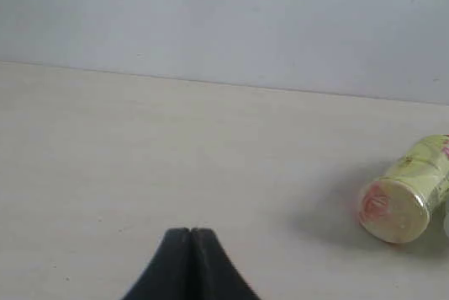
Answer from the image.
[request] Need the left-right offset of the yellow-labelled bottle wrt the fingertips. In centimeters, please.
[reply] right: 20 cm
